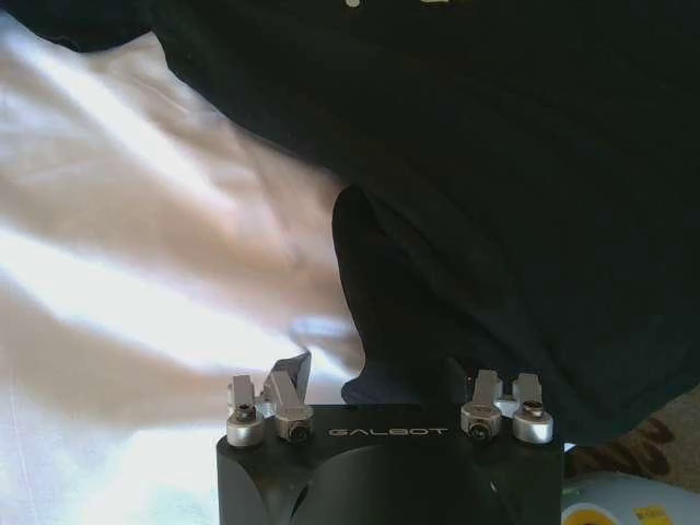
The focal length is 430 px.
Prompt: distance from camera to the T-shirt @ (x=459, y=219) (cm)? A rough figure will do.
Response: 25 cm, roughly.

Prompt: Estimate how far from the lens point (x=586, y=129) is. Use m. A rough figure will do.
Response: It's roughly 0.30 m from the lens.

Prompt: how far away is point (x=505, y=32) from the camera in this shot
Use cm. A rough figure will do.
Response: Point (x=505, y=32) sits about 35 cm away.

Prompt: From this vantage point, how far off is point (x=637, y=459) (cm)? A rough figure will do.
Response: Point (x=637, y=459) sits about 76 cm away.

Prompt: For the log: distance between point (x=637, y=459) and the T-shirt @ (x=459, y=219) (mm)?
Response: Around 771 mm.

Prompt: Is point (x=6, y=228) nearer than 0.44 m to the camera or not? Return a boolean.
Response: True

